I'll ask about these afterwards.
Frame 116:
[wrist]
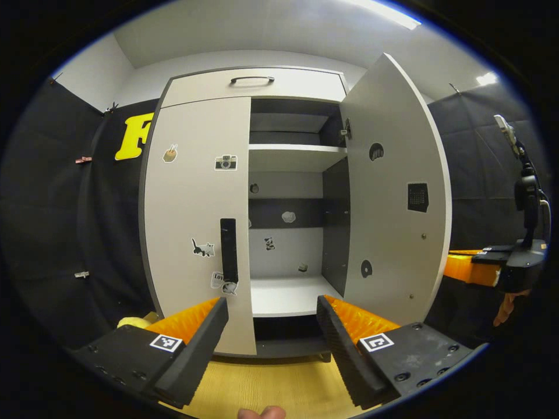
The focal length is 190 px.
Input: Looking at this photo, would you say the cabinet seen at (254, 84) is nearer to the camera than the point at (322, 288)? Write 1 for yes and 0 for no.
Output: 1
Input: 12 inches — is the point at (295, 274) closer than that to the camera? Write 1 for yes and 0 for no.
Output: 0
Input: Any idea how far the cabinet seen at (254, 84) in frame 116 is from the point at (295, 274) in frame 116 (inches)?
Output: 30.0
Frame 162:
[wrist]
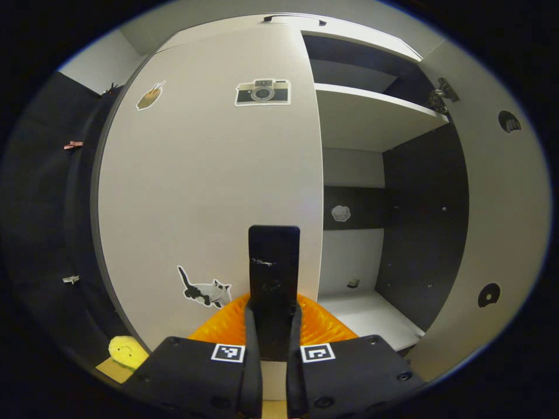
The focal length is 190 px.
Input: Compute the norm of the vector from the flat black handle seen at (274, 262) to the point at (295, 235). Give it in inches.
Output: 0.9
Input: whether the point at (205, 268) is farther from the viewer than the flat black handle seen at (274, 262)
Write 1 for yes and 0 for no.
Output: 1
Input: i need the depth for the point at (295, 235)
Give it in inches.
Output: 4.4
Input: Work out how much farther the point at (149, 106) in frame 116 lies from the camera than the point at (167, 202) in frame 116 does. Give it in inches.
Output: 13.8
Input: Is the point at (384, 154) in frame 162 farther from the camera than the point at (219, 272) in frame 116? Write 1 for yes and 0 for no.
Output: 1
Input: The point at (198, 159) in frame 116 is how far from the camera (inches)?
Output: 14.8
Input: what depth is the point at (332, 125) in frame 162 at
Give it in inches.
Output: 12.1
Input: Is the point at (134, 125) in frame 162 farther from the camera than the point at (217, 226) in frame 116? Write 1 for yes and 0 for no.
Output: 0
